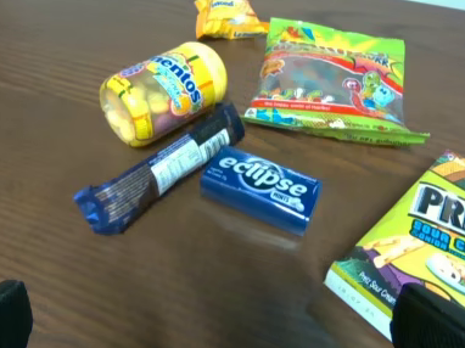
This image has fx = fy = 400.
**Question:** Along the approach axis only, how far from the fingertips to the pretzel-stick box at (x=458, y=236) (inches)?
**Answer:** 4.7 in

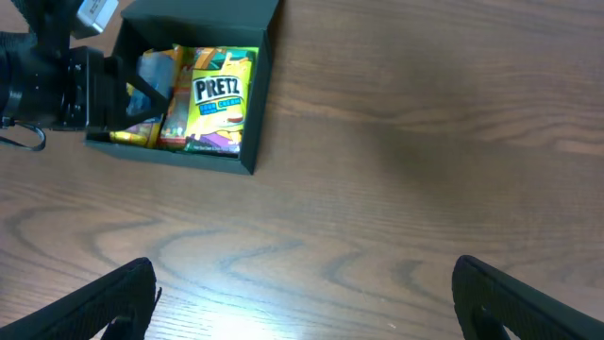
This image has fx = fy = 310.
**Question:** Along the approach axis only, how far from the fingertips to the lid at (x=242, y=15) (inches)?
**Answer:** 15.3 in

